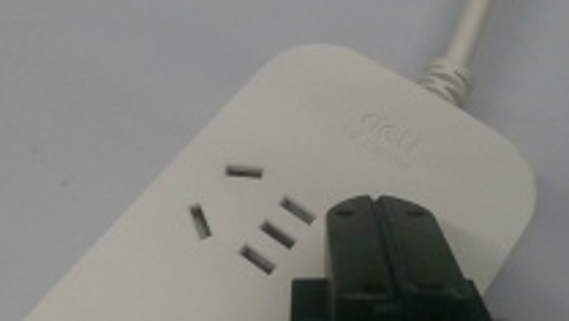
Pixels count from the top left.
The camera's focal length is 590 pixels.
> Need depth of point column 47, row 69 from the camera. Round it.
18 centimeters
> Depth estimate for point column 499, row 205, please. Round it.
11 centimeters
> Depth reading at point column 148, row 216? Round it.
12 centimeters
